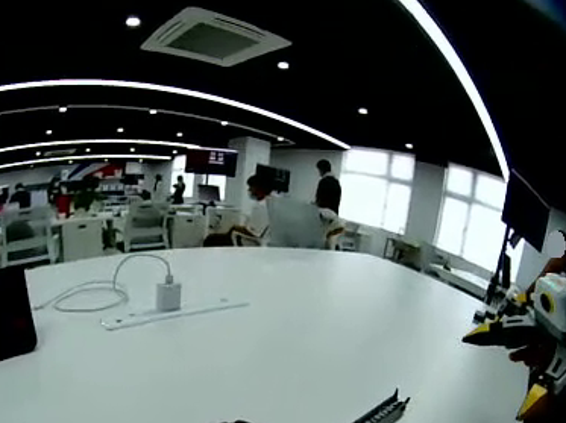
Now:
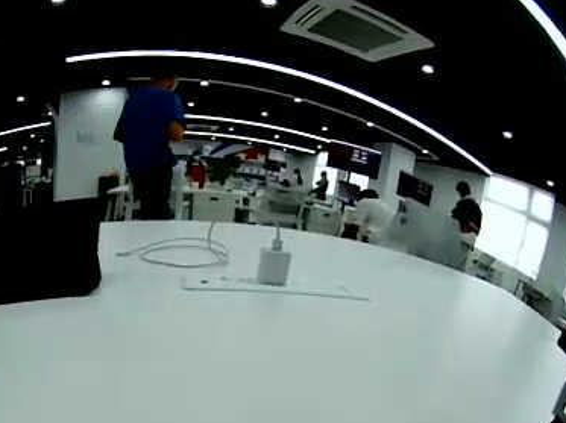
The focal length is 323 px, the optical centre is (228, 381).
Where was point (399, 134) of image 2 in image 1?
[255, 127]
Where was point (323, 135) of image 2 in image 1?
[179, 141]
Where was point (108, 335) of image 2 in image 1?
[70, 381]
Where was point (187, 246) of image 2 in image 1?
[89, 290]
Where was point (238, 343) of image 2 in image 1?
[166, 364]
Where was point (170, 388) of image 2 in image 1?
[136, 406]
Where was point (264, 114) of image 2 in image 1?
[120, 130]
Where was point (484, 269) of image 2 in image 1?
[351, 236]
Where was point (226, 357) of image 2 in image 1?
[162, 376]
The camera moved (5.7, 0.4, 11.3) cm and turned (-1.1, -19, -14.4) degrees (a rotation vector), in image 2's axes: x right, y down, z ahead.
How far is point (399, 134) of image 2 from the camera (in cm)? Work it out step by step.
Match in image 1: (255, 127)
Lens distortion: too large to triangulate
Depth: about 393.8 cm
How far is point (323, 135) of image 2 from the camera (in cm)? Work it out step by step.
Match in image 1: (179, 141)
Lens distortion: too large to triangulate
Depth: about 473.9 cm
